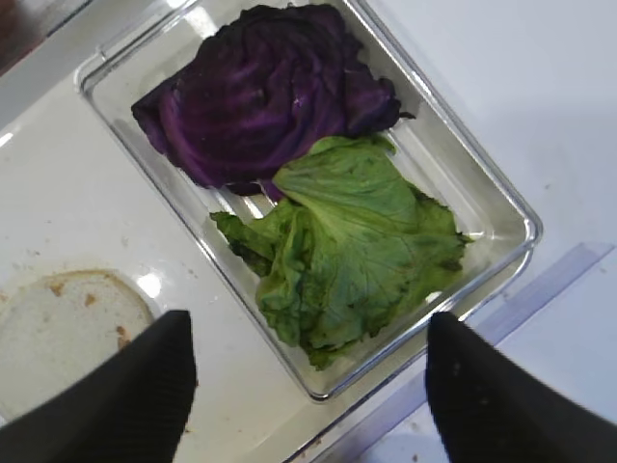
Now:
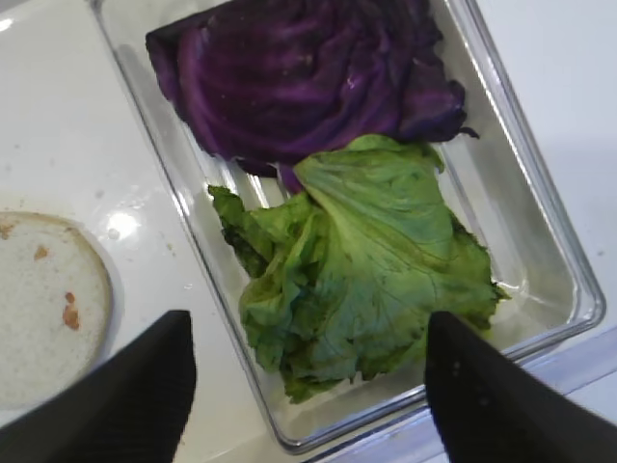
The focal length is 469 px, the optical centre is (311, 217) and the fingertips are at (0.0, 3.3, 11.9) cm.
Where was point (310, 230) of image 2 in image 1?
[296, 224]
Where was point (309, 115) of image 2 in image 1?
[273, 135]
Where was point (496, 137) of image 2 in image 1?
[428, 114]
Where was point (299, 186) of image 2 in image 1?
[280, 193]
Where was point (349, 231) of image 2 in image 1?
[328, 219]
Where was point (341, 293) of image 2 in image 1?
[333, 269]
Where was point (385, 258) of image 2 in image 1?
[363, 233]
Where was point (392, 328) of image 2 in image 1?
[382, 288]
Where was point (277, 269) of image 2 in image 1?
[278, 263]
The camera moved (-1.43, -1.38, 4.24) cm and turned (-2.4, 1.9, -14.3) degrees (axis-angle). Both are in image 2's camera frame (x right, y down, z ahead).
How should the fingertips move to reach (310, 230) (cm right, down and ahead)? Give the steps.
Same point in image 1: (296, 224)
Lens distortion: small
Corrected for the turn = (296, 224) rotated by (2.4, -1.9, 14.3) degrees = (282, 199)
Shift in y = 199 − 230 = -31 px
Pixels from centre = 199 − 217 = -18 px
Depth = (focal length × move down − pixels from centre × move ahead) / shift = (469 × (-1.38) − (-18) × 4.24) / (-31) = (-647.22 − (-76.32)) / (-31) = -570.9 / (-31) = 18.4 cm
Right of the camera = (x − centre x) × depth / focal length = (310 − 311) × 18.4 / 469 = 0.0 cm
Down from the camera = (y − centre y) × depth / focal length = (230 − 217) × 18.4 / 469 = 0.5 cm
From the fingertips = (right, down, depth) − fingertips = (0.0, 0.5, 18.4) − (0.0, 3.3, 11.9) = (0.0, -2.8, 6.5) cm
Between the fingers? no
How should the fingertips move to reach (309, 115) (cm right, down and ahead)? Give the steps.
Same point in image 1: (273, 135)
Lens distortion: small
Corrected for the turn = (273, 135) rotated by (2.4, -1.9, 14.3) degrees = (281, 106)
Shift in x = 281 − 309 = -28 px
Pixels from centre = 281 − 311 = -30 px
Depth = (focal length × move right − pixels from centre × move ahead) / shift = (469 × (-1.43) − (-30) × 4.24) / (-28) = (-670.67 − (-127.2)) / (-28) = -543.47 / (-28) = 19.4 cm
Right of the camera = (x − centre x) × depth / focal length = (309 − 311) × 19.4 / 469 = -0.1 cm
Down from the camera = (y − centre y) × depth / focal length = (115 − 217) × 19.4 / 469 = -4.2 cm
From the fingertips = (right, down, depth) − fingertips = (-0.1, -4.2, 19.4) − (0.0, 3.3, 11.9) = (-0.1, -7.5, 7.5) cm
Between the fingers? no
